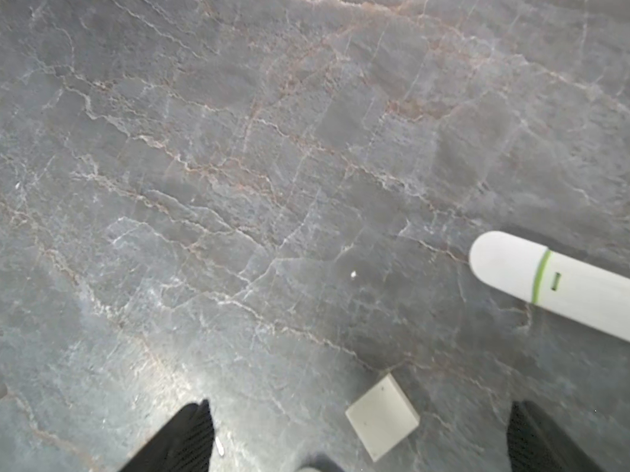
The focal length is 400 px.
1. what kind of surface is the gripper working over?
It's a grey, marble-look surface with pale and rusty veins.
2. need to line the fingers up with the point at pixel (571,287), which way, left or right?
From what I can see, right.
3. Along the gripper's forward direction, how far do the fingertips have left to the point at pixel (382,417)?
0.02 m or so.
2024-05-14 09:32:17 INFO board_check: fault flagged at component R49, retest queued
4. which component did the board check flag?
The board check flagged component R49.
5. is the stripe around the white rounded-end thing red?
No, it's green.
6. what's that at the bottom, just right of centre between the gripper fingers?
It's a small off-white block that looks like a cube.
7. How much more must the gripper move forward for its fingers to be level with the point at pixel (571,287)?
Around 0.03 m forward.
